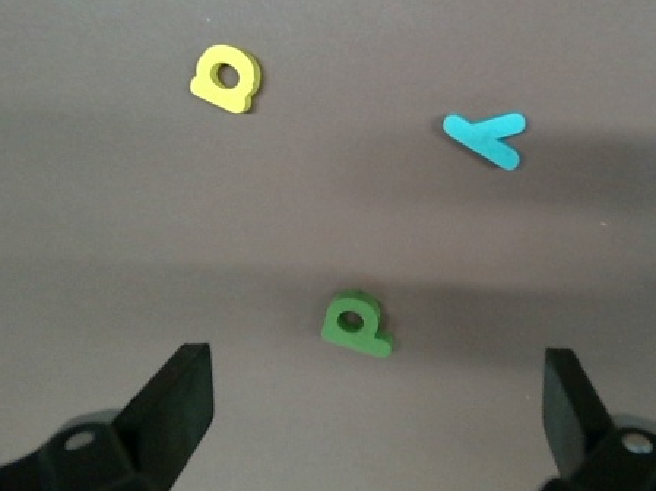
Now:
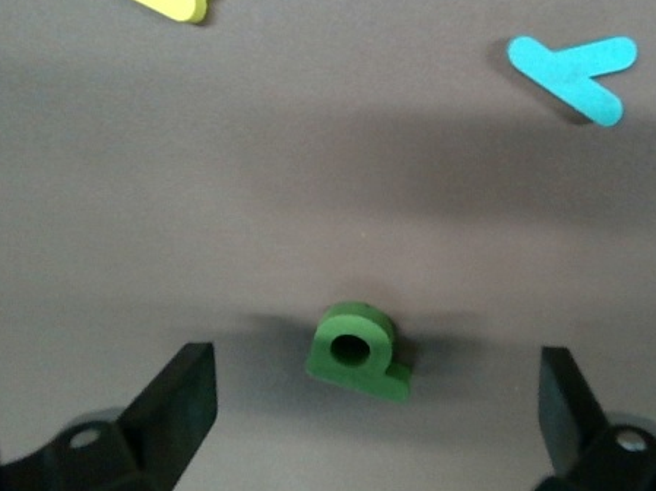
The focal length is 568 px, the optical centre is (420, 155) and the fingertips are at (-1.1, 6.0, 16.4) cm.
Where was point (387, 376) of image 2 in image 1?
[376, 338]
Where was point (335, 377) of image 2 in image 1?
[340, 340]
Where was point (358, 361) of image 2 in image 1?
[356, 329]
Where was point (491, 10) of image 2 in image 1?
[433, 97]
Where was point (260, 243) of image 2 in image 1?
[289, 251]
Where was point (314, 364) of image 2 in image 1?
[327, 331]
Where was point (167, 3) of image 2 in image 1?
[227, 102]
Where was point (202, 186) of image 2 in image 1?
[250, 214]
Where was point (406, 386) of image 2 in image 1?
[390, 345]
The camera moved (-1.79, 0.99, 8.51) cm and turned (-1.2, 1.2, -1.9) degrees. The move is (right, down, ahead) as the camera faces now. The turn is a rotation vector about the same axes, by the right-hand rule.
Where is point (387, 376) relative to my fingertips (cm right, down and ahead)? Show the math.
Same point in image 1: (376, 338)
Lens distortion: small
Without the rotation = (376, 338) rotated by (1.2, -1.2, 1.9) degrees = (359, 324)
Disparity in y = 324 - 376 = -52 px
Pixels from centre = 324 - 155 = 169 px
Depth = (focal length * move down - pixels from centre * move ahead) / disparity = (568 * 0.99 - 169 * 8.51) / (-52) = (562.32 - 1438.19) / (-52) = -875.87 / (-52) = 16.8 cm
Right of the camera = (x - centre x) * depth / focal length = (387 - 420) * 16.8 / 568 = -1.0 cm
Down from the camera = (y - centre y) * depth / focal length = (376 - 155) * 16.8 / 568 = 6.5 cm
From the fingertips = (right, down, depth) - fingertips = (-1.0, 6.5, 16.8) - (-1.1, 6.0, 16.4) = (0.1, 0.5, 0.4) cm
Would closing now pinch that exact spot? yes
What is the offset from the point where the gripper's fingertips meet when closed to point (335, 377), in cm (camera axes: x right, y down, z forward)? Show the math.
Same point in image 1: (340, 340)
Lens distortion: small
Without the rotation = (340, 340) rotated by (1.2, -1.2, 1.9) degrees = (323, 325)
Disparity in y = 325 - 377 = -52 px
Pixels from centre = 325 - 155 = 170 px
Depth = (focal length * move down - pixels from centre * move ahead) / disparity = (568 * 0.99 - 170 * 8.51) / (-52) = (562.32 - 1446.7) / (-52) = -884.38 / (-52) = 17.0 cm
Right of the camera = (x - centre x) * depth / focal length = (335 - 420) * 17.0 / 568 = -2.5 cm
Down from the camera = (y - centre y) * depth / focal length = (377 - 155) * 17.0 / 568 = 6.6 cm
From the fingertips = (right, down, depth) - fingertips = (-2.5, 6.6, 17.0) - (-1.1, 6.0, 16.4) = (-1.4, 0.6, 0.6) cm
Would closing now pinch that exact spot? maybe
